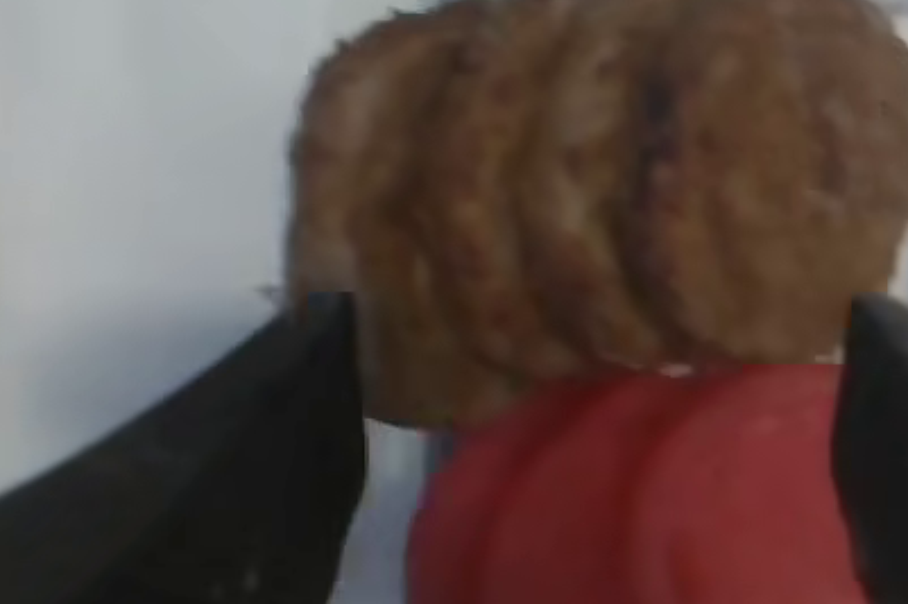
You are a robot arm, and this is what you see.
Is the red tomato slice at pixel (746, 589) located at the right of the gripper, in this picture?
Yes.

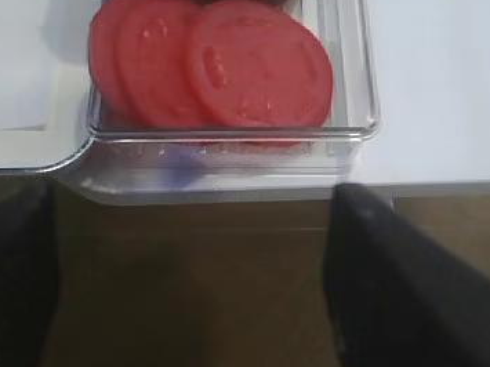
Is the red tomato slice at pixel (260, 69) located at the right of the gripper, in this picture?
Yes.

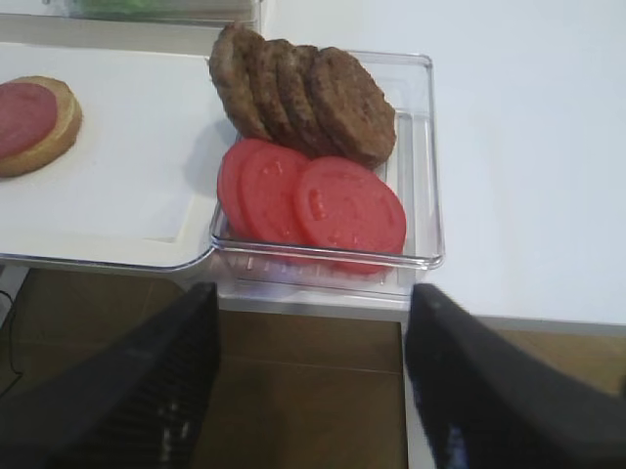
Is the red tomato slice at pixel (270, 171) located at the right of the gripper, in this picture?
No.

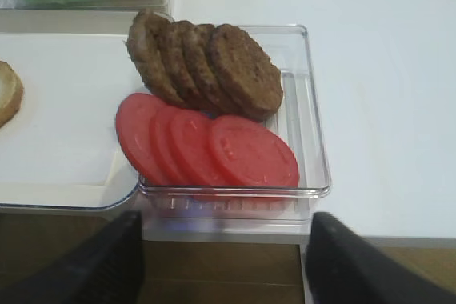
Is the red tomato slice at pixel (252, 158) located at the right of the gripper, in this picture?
Yes.

